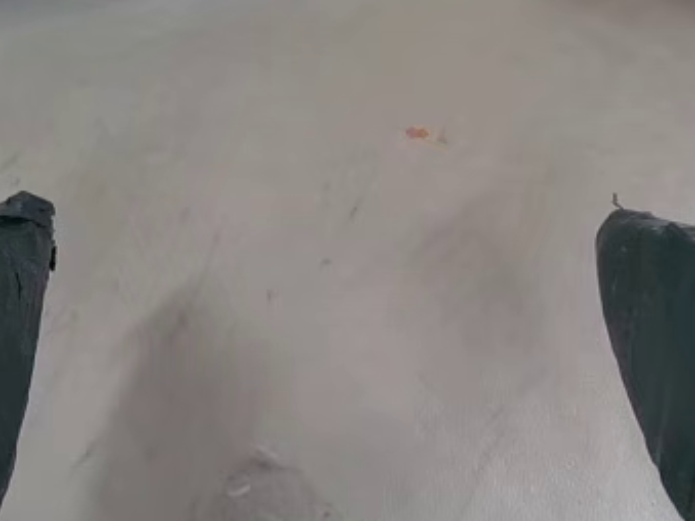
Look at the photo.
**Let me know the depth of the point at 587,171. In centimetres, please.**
Approx. 15.4 centimetres.

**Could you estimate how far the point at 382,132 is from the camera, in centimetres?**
Approx. 15.6 centimetres.

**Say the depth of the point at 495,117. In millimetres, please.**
Approx. 161 millimetres.

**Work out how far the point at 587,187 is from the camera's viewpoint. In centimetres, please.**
Approx. 15.2 centimetres.

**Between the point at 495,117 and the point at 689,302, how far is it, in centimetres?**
Approx. 7.9 centimetres.

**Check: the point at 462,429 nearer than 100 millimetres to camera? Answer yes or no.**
No.

